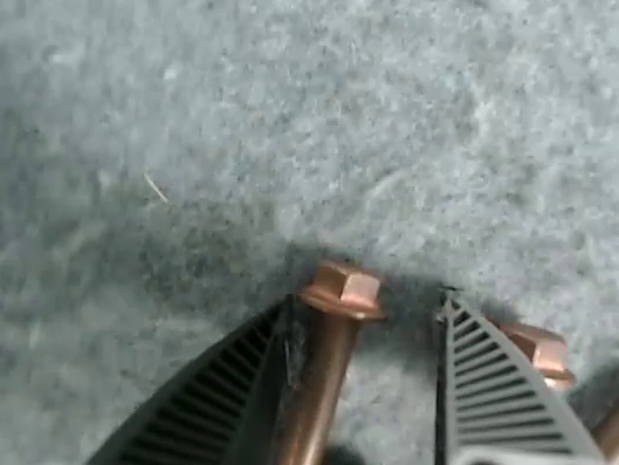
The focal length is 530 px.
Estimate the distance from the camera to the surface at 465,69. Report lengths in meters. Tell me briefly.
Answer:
Looks like 0.112 m.
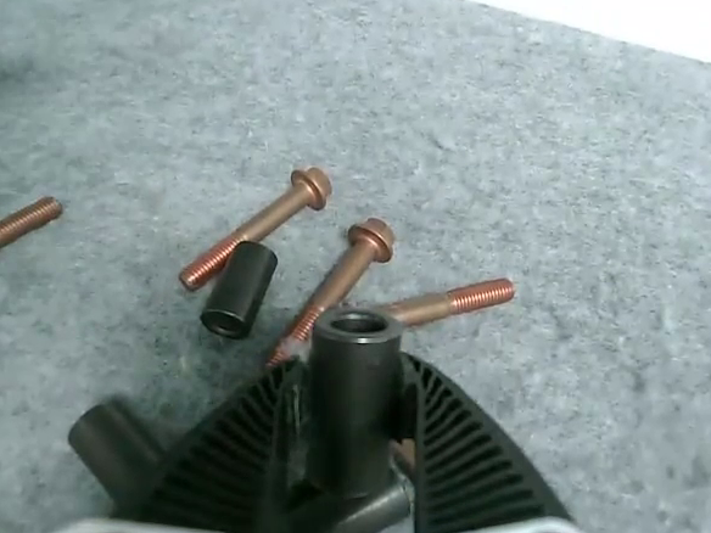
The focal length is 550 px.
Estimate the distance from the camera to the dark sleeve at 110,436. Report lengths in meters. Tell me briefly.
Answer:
Looks like 0.165 m.
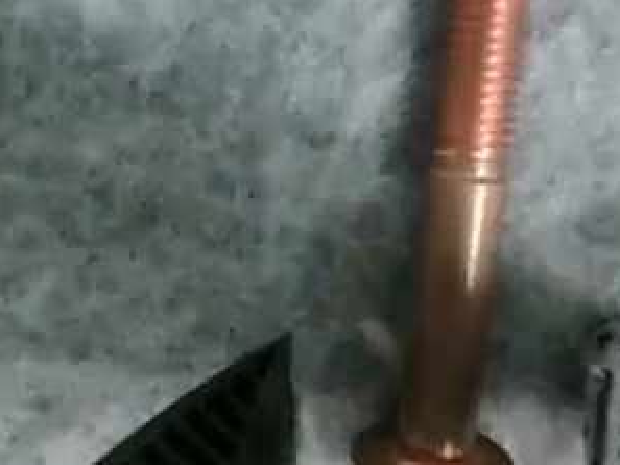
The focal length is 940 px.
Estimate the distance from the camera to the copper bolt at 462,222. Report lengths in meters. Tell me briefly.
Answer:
Looks like 0.116 m.
